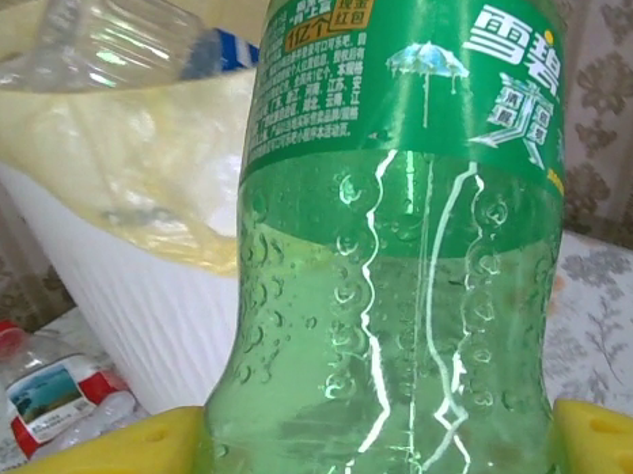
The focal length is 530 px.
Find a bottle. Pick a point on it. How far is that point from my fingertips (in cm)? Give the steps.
Where the fingertips would meet: at (376, 434), depth: about 9.4 cm
Bottle: at (378, 416), depth: about 7.2 cm
Ahead = object depth - fingertip depth = 7.2 - 9.4 = -2.2 cm
Right of the fingertips: about 0.0 cm
Down from the fingertips: about -1.0 cm
Total distance = sqrt(ahead^2 + right^2 + down^2) = sqrt((-2.2)^2 + 0.0^2 + (-1.0)^2) = 2.4 cm
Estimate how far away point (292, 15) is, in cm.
8.7
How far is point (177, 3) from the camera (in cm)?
44.2
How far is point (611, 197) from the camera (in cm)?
65.5
